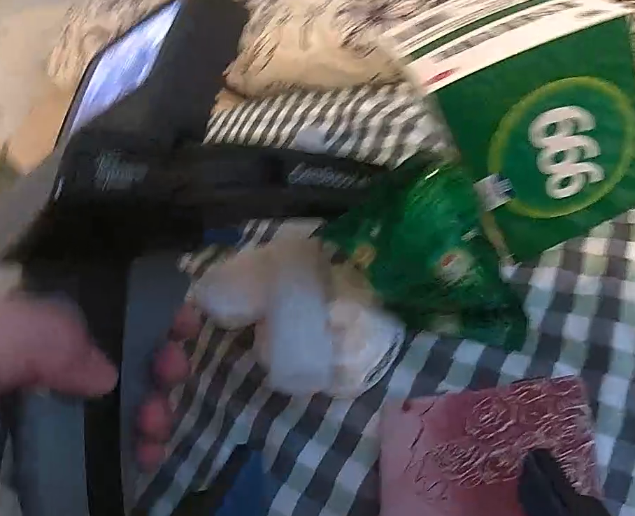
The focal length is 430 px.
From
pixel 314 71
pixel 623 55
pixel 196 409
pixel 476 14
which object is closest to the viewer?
pixel 623 55

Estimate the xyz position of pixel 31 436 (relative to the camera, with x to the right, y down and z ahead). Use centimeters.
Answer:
(-8.7, 4.6, 9.9)

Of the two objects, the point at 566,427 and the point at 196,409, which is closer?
the point at 566,427

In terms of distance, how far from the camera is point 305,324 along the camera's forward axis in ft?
0.518

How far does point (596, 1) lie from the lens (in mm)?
104

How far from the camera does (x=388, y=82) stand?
309 millimetres

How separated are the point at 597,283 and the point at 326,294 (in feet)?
0.341

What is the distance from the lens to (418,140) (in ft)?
0.810

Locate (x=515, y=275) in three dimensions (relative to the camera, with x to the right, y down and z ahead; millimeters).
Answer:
(77, 5, 159)

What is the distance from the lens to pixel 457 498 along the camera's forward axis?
108 millimetres

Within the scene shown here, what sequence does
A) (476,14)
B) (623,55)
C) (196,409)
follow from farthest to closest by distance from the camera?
(196,409) → (476,14) → (623,55)

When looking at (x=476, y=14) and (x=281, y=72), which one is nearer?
(x=476, y=14)

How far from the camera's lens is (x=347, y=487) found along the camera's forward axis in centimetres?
13.4

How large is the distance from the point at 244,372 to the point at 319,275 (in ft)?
0.192

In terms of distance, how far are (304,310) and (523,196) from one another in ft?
0.296

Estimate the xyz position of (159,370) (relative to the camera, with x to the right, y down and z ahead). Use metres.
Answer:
(-0.057, 0.037, 0.143)

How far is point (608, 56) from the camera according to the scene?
0.343ft

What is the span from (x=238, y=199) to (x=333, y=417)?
0.282 ft

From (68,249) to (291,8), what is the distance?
0.348 m

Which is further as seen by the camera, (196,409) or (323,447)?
(196,409)

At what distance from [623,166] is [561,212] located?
0.033 meters

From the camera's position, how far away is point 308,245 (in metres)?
0.189

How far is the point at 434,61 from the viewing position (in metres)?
0.128
